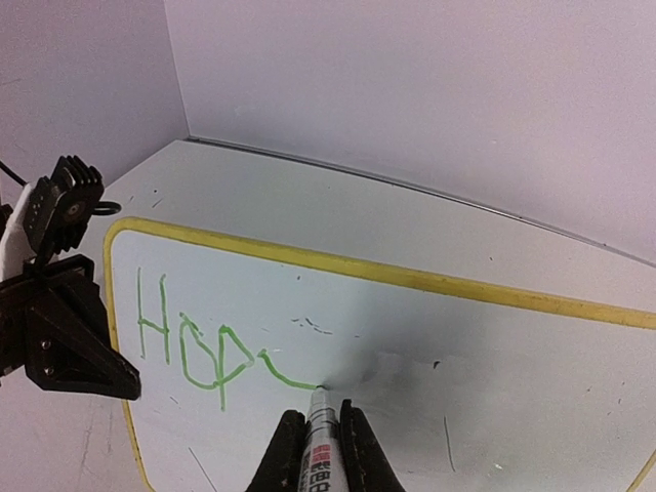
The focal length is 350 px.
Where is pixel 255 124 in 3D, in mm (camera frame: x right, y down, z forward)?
(-125, -239, 648)

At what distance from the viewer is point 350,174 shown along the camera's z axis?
55.5cm

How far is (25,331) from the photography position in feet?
0.502

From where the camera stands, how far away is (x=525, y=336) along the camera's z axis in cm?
11.2

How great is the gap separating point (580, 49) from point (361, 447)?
0.489 metres

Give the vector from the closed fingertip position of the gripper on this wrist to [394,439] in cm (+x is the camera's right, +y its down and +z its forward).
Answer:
(2.9, 3.1, 4.1)

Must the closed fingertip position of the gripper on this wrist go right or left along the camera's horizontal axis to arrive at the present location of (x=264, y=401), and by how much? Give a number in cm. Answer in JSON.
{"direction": "left", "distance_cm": 2.7}

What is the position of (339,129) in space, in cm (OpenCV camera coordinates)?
(3.2, -19.8, 56.9)

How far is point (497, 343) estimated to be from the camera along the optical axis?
0.115m

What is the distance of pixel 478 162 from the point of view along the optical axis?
48.3cm

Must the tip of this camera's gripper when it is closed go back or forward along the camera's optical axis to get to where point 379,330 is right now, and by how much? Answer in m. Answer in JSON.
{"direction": "forward", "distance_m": 0.032}

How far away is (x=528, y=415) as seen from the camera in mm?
117

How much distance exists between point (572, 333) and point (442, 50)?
43.0 centimetres

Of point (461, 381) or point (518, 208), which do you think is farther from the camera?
point (518, 208)

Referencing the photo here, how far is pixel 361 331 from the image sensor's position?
5.04 inches

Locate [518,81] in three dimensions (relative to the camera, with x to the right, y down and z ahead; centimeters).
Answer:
(26.0, -21.9, 38.0)

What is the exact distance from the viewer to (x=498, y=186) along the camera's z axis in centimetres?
48.8

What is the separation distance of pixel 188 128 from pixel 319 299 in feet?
2.453

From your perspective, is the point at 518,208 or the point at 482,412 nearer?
the point at 482,412

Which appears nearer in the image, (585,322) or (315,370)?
(585,322)

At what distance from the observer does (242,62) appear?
1.868 feet

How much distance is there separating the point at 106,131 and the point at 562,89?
2.439ft

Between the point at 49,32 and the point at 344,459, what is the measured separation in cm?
66.6

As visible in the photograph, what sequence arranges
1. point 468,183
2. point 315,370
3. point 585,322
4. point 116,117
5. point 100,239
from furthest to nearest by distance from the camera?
point 116,117, point 468,183, point 100,239, point 315,370, point 585,322

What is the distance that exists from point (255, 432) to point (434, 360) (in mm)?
94

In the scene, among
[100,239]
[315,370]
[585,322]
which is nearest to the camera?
[585,322]

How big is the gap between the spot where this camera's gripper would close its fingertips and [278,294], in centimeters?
5.5
